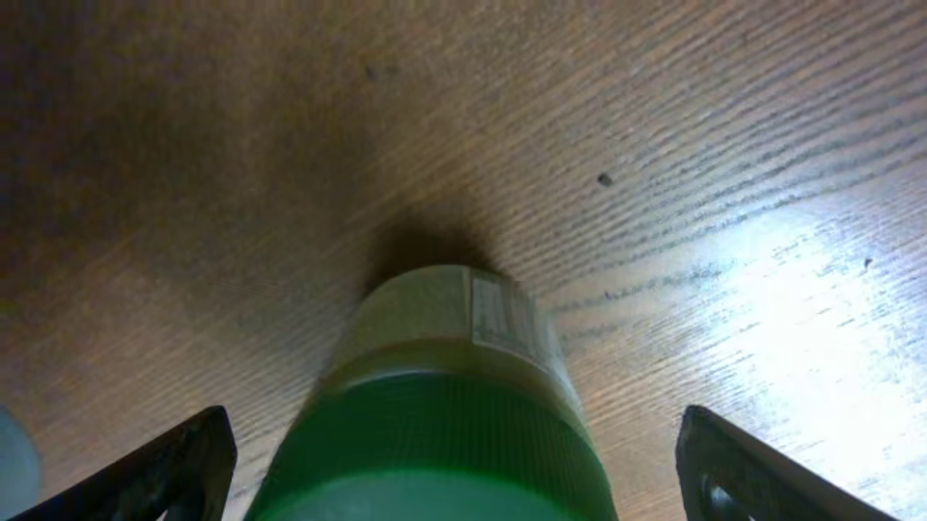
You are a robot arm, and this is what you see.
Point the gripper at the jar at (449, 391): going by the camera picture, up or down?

Up

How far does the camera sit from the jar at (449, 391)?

7.9 cm

